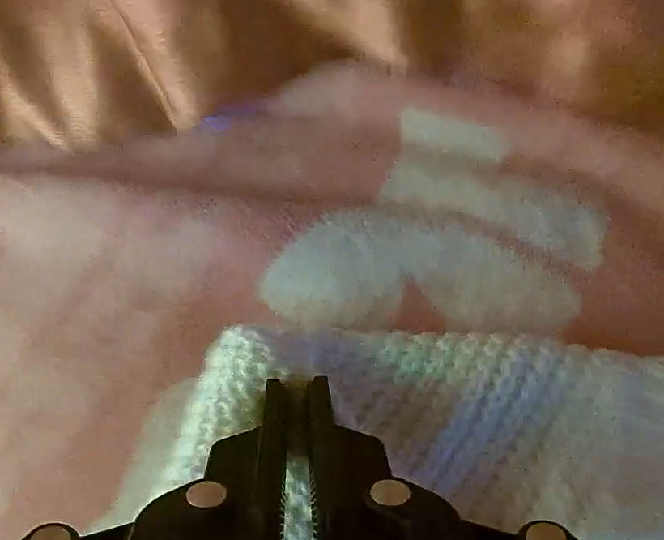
<question>Does the garment at [498, 417] fall at a range of less than 4.7cm from the camera? Answer yes or no.</question>
<answer>no</answer>
<question>Which is more close to camera, the point at [325, 517] or the point at [303, 17]? Tell me briefly.</question>
<answer>The point at [325, 517], by the look of it.</answer>
<question>From the viewpoint of this shot, is the point at [555, 291] under 5cm away? Answer yes or no.</question>
<answer>no</answer>
